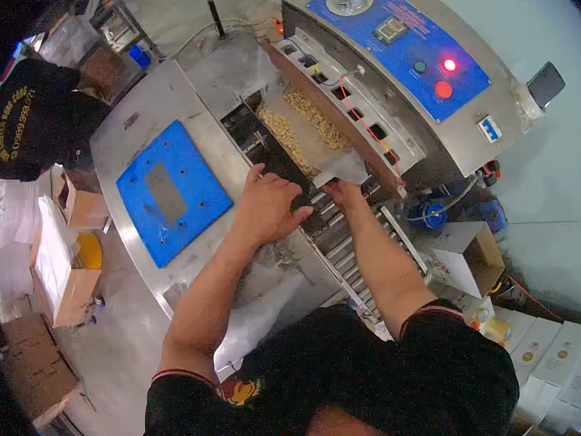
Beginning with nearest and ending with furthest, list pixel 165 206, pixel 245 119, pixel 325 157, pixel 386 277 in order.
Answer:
pixel 386 277, pixel 165 206, pixel 325 157, pixel 245 119

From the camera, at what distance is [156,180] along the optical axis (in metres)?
0.415

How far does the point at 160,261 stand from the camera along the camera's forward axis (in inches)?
16.02

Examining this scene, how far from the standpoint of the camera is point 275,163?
3.839 ft

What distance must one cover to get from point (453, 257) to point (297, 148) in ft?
3.197

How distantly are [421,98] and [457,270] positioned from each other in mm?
1002

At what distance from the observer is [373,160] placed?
0.549m

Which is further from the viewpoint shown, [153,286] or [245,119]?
[245,119]

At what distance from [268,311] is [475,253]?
1098 millimetres

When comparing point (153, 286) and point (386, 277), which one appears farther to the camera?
point (153, 286)

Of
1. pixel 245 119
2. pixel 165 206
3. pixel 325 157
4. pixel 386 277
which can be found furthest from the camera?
pixel 245 119

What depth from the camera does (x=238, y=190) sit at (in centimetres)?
42.1

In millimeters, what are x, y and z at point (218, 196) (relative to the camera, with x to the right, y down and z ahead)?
(-140, -41, 416)

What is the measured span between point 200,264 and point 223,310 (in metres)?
0.136

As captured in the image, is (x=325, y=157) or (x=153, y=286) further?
(x=325, y=157)

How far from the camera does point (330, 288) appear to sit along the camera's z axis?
0.406 m

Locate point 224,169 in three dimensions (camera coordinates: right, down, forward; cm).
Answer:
(-13.1, -9.7, 42.2)

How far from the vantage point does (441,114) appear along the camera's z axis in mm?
389

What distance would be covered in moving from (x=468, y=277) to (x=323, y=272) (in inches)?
39.88

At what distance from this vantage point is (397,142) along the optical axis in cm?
54.6

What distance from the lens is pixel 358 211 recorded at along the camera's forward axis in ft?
1.656

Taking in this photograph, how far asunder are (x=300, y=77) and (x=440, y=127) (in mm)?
423

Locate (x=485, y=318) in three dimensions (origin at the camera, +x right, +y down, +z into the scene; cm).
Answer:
(122.7, 63.8, 90.0)
